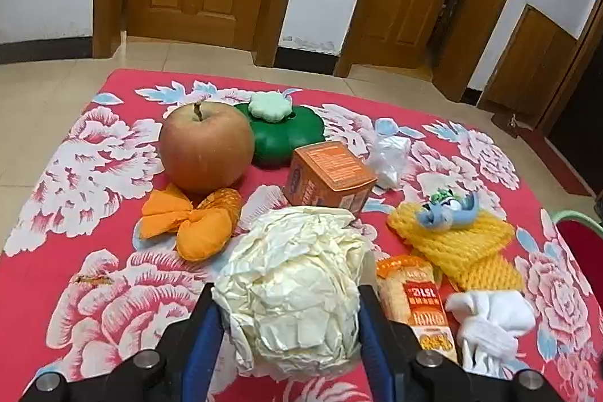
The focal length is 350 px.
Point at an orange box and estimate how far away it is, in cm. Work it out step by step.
Position in the image: (329, 177)
Endpoints: (289, 168), (374, 184)
Size in the image = √((374 − 289)² + (184 − 168)²) = 86 px
Real size ≈ 6.3 cm
Depth = focal length × real size ÷ size in the image = 350 × 6.3 ÷ 86 = 25.6 cm
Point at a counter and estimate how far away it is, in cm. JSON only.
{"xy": [31, 282], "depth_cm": 16.7}
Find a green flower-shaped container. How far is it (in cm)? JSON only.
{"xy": [284, 129], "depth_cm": 30.0}
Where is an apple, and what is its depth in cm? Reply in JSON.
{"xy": [207, 149], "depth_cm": 22.0}
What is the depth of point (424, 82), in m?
2.31
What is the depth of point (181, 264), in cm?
21.0
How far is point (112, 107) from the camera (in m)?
0.32
